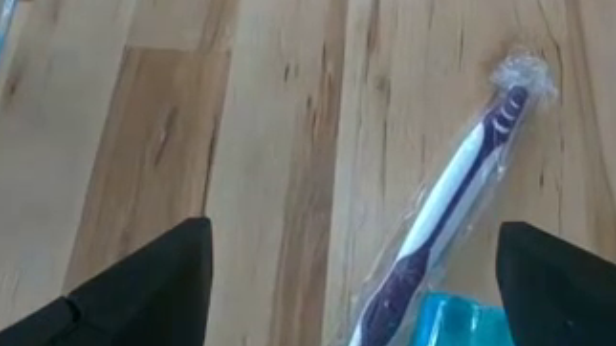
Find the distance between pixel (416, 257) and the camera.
20.2 cm, roughly.
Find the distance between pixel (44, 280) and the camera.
20.8 cm, roughly.
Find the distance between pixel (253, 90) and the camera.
23.6 cm, roughly.
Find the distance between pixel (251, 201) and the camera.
21.9 cm, roughly.
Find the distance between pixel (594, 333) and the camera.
7.8 cm, roughly.
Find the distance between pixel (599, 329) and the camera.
7.6 cm, roughly.
